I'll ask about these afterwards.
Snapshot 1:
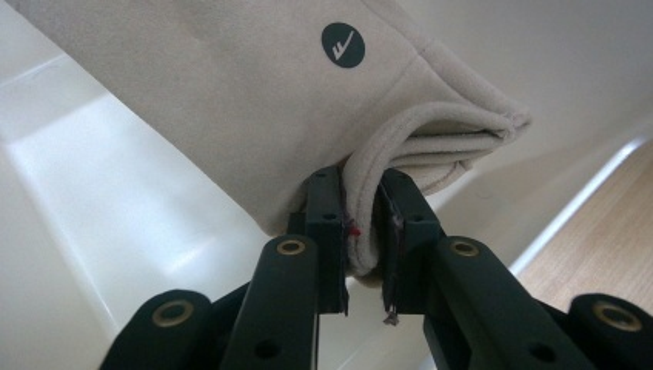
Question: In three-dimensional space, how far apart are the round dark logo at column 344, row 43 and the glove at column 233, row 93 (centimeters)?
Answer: Straight line: 4.8 cm.

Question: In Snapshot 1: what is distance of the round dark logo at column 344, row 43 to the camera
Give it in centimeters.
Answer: Looks like 12.9 cm.

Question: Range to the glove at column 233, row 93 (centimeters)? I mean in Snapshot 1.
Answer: The glove at column 233, row 93 sits about 11.2 cm away.

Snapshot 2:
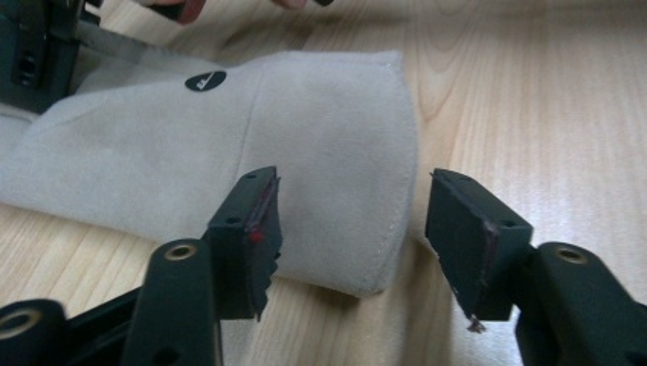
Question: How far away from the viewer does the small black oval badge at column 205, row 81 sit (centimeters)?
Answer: Estimated at 12.6 cm.

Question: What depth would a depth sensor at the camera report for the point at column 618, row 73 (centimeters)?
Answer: Roughly 13.9 cm.

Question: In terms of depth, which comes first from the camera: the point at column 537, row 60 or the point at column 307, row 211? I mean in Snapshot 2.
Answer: That would be the point at column 307, row 211.

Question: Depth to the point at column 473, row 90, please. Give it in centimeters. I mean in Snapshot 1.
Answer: Roughly 13.0 cm.

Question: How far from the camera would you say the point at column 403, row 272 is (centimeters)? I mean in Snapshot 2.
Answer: 10.4 cm.

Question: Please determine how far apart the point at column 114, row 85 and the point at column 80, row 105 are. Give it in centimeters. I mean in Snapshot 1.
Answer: My estimate is 14.1 cm.

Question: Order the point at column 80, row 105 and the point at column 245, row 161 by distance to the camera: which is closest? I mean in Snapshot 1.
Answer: The point at column 245, row 161 is the nearer one.

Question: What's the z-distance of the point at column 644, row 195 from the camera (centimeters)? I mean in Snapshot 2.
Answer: The camera is 11.0 cm from the point at column 644, row 195.

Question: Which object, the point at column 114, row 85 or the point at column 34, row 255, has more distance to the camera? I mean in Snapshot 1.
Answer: The point at column 34, row 255, I'd say.

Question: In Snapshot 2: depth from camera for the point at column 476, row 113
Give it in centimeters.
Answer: I'd say 13.8 cm.

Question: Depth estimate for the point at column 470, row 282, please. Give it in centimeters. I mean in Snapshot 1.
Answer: Its depth is about 6.1 cm.

